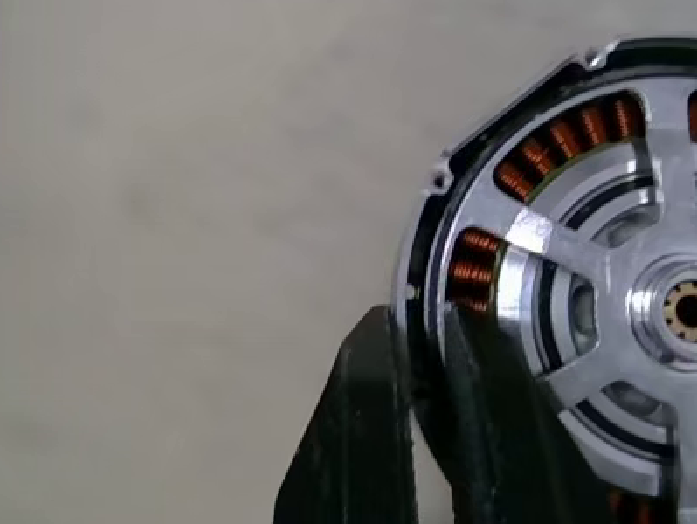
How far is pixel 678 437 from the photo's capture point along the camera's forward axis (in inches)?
3.57

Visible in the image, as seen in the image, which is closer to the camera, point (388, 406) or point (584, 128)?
point (388, 406)

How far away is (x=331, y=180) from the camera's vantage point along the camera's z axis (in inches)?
5.93

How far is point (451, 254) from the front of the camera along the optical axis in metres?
0.099

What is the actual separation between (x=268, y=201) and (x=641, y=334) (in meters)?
0.085

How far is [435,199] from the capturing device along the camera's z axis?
0.337ft

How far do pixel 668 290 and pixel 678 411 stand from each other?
1.6 cm

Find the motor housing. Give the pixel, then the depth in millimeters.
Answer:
[669,322], 93 millimeters

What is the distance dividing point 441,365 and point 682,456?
0.033 m

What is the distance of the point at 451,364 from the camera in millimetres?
84

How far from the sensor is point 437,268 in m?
0.099

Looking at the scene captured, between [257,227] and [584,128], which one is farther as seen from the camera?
[257,227]

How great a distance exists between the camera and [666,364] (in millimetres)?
92

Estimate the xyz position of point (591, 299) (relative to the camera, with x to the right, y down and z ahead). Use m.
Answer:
(0.034, 0.005, 0.097)

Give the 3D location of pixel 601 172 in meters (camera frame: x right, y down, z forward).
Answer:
(0.036, -0.013, 0.098)

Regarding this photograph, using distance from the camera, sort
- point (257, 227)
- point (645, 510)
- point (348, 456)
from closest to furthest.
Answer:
point (348, 456)
point (645, 510)
point (257, 227)

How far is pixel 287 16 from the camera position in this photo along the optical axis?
161 millimetres

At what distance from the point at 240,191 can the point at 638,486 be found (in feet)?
0.324
